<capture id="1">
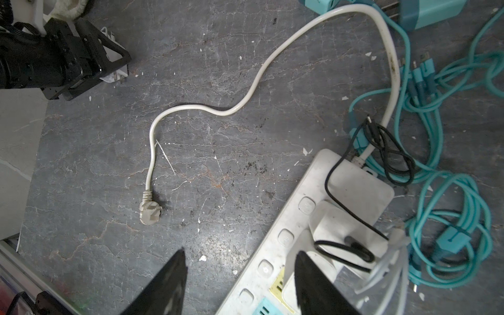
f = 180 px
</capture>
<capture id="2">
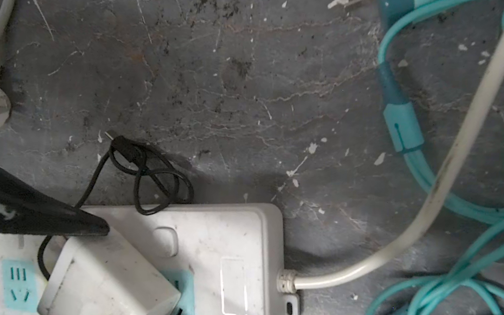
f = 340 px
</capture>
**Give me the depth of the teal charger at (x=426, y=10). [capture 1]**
0.173 metres.

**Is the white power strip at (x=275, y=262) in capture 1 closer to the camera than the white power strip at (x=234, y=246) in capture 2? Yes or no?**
No.

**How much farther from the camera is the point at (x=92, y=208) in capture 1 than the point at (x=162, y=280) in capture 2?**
0.172 metres.

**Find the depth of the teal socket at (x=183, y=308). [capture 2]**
0.181 metres.

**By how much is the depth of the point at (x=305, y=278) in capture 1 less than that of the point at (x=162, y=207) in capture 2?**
0.110 metres.

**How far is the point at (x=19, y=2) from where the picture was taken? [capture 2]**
0.292 metres.

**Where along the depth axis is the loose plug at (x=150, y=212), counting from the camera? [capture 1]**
0.273 metres.

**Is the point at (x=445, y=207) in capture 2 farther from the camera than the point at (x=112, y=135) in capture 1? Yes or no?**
No.

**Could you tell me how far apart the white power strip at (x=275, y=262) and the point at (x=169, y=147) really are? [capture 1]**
0.223 metres.

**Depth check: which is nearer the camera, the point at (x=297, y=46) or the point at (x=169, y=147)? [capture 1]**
The point at (x=297, y=46).

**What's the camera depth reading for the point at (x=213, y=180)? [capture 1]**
0.265 metres.

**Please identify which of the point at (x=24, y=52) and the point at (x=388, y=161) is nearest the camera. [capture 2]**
The point at (x=388, y=161).

